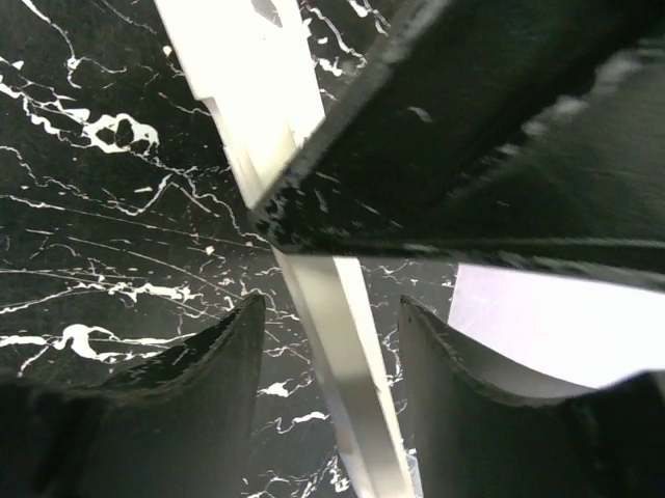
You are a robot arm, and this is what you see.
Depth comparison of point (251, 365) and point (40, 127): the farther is point (40, 127).
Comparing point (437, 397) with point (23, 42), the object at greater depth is point (23, 42).
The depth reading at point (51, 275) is 9 inches.
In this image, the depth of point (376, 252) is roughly 3 inches.
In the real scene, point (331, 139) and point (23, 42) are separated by 9 inches, point to point.
